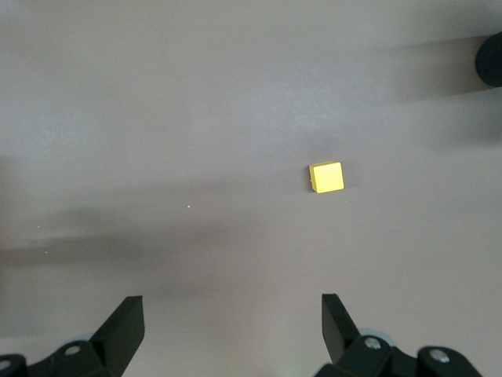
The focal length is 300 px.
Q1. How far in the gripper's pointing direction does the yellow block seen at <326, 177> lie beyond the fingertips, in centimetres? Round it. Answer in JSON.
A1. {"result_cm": 39}

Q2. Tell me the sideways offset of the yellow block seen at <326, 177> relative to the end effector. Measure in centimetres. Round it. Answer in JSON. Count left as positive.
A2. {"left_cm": -15}

